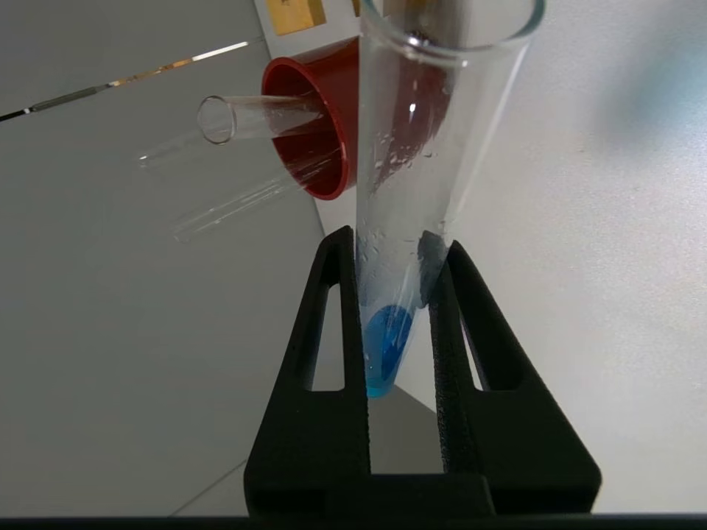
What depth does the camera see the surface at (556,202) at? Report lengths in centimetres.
26.2 cm.
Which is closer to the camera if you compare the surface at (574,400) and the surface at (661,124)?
The surface at (661,124).
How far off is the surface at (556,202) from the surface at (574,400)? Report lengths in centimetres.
15.0 cm.
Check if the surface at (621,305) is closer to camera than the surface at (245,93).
Yes.
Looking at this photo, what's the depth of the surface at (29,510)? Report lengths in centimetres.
42.2 cm.
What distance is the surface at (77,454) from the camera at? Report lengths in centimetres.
43.6 cm.
